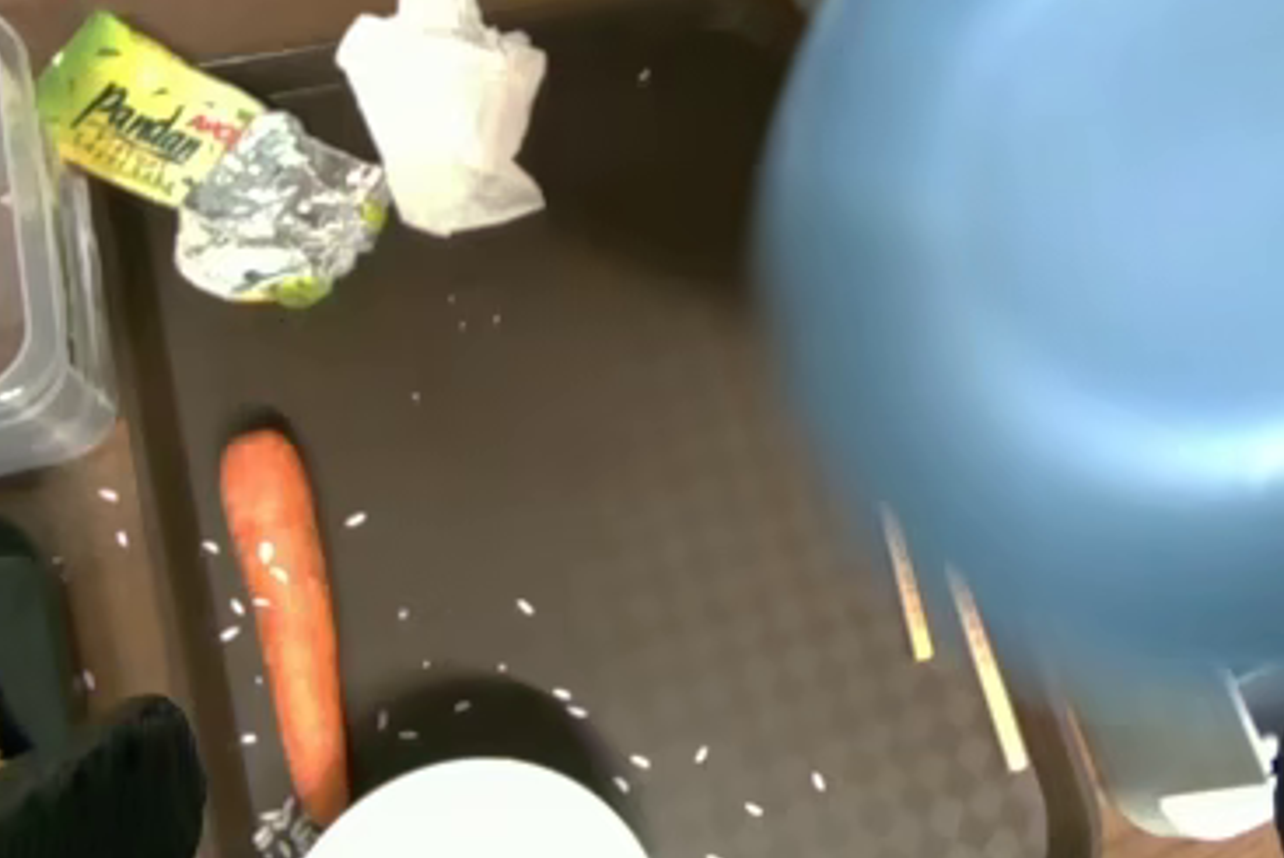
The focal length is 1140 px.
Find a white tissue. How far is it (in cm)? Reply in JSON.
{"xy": [446, 78], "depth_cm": 44.2}
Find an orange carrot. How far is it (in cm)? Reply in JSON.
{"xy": [260, 467], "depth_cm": 38.6}
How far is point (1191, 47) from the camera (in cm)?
21.7
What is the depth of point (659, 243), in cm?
46.8
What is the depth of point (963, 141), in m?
0.225
